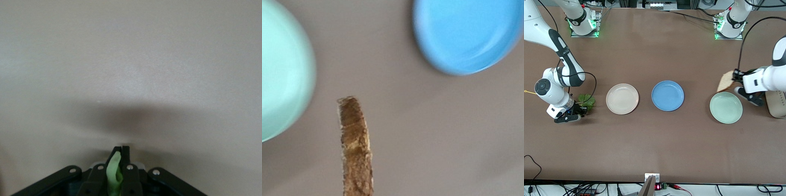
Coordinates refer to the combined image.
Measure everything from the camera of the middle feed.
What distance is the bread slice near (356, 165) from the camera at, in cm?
around 14.1 cm
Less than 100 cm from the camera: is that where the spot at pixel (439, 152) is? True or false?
true
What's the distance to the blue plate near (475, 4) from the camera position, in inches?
around 18.6 in
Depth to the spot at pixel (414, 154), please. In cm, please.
around 52.7 cm
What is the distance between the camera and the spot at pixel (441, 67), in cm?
around 46.7 cm
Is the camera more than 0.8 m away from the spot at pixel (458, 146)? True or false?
false
